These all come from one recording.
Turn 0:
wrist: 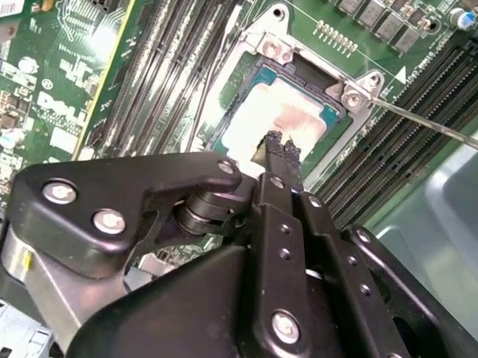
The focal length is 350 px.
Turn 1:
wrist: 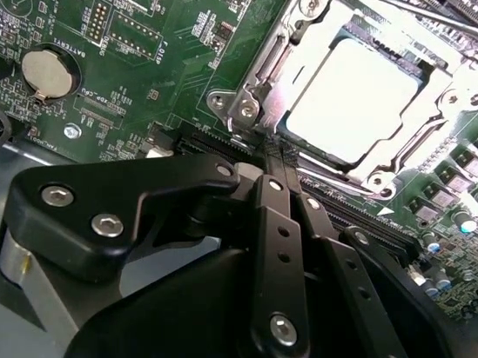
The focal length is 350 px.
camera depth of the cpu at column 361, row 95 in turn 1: 13.7 cm
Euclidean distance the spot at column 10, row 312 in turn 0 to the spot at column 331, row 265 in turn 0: 25.0 cm
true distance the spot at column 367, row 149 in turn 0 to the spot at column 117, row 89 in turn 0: 13.0 cm
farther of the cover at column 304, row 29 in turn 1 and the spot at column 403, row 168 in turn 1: the spot at column 403, row 168 in turn 1
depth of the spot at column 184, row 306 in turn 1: 6.7 cm
